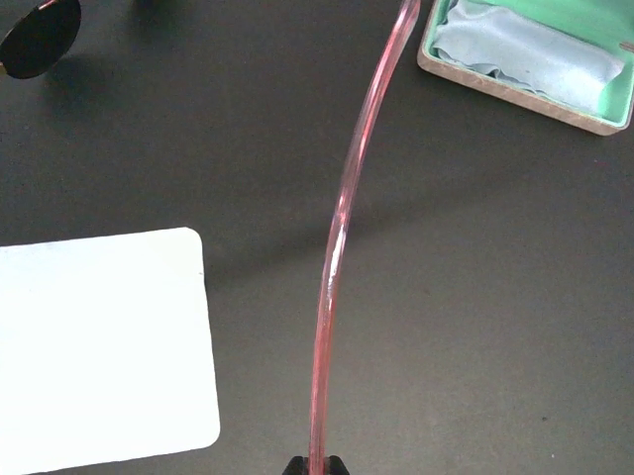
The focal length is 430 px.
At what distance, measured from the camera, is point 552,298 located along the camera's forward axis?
30.1cm

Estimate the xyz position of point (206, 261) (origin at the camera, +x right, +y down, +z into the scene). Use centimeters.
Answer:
(-7.2, 1.6, 28.2)

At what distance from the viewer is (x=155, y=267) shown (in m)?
0.278

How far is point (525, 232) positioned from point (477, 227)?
0.116ft

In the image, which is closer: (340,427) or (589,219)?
(340,427)

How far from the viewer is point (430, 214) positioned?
11.86 inches

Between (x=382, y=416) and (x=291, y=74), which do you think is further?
(x=291, y=74)

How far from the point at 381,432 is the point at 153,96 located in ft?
0.892

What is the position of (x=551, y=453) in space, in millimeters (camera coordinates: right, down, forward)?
(157, 145, 285)

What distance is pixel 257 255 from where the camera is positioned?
0.937ft

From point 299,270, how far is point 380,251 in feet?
0.186

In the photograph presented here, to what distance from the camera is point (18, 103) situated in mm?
286

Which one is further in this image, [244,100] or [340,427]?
[244,100]

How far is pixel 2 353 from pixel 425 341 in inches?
10.52

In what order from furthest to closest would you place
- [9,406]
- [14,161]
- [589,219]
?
[589,219] > [14,161] > [9,406]

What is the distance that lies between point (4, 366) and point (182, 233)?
134 mm

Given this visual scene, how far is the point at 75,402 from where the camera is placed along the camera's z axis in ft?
0.857

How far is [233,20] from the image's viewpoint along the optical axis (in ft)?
1.015

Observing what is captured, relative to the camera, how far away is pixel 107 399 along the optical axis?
26.3 centimetres

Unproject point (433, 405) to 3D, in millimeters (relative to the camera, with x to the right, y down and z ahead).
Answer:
(77, 111, 282)

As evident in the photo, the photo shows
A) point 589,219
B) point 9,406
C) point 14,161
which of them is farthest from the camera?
point 589,219

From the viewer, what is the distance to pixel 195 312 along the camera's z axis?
0.276 meters

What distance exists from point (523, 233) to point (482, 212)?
0.033m
